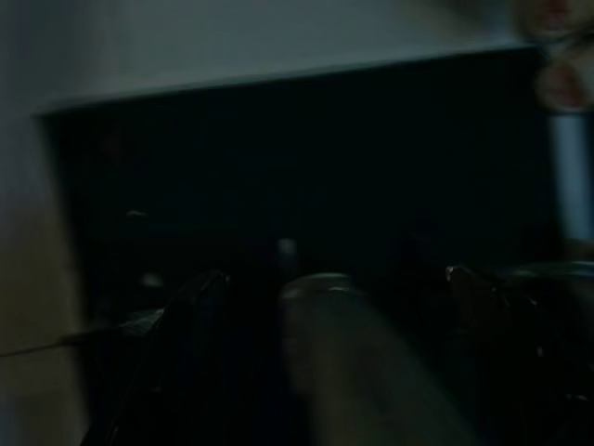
more remote of the point at (205, 292) and the point at (562, 431) - the point at (205, 292)
the point at (507, 308) camera distance - 8.5 centimetres
the point at (198, 288) distance to camera - 9.3 centimetres
range to the point at (493, 325) - 8.7 centimetres
the point at (202, 303) depth - 9.0 centimetres
viewer distance to the point at (201, 298) - 9.1 centimetres
